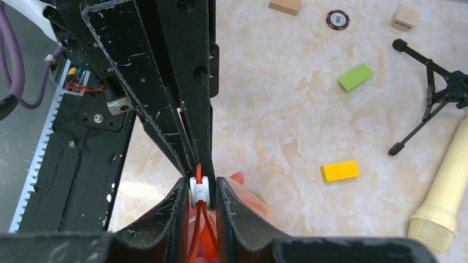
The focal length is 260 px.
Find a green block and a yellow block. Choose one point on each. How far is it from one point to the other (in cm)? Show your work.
Green block: pixel (361, 72), depth ≈ 41.4 cm
Yellow block: pixel (343, 170), depth ≈ 38.1 cm
Offset in the image plane ≈ 15.9 cm
Depth offset = 41.4 - 38.1 = 3.3 cm
Total distance = √(offset in the image plane² + depth offset²) = √(15.9² + 3.3²) = 16.2 cm
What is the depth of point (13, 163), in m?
0.383
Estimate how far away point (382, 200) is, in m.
0.385
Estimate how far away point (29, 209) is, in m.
0.368
